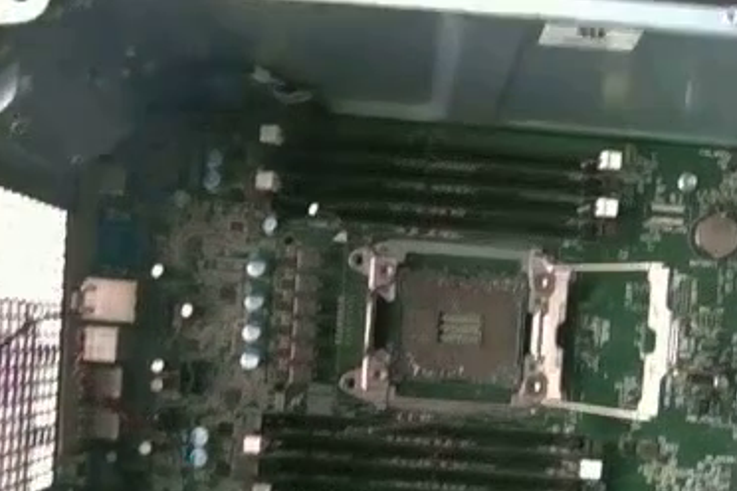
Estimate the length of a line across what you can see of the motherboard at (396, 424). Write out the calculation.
True size: about 29.3 cm
Endpoints: (90, 405), (736, 447)
Size in the image = sqrt((736 - 90)^2 + (447 - 405)^2) = 647 px
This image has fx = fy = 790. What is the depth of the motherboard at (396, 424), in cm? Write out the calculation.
Depth = focal length * true size / size in the image = 790 * 29.3 / 647 = 35.8 cm
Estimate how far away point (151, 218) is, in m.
0.355
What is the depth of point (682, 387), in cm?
36.2
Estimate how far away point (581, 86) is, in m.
0.294
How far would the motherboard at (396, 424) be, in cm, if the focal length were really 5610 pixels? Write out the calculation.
Depth = focal length * true size / size in the image = 5610 * 29.3 / 647 = 254.1 cm
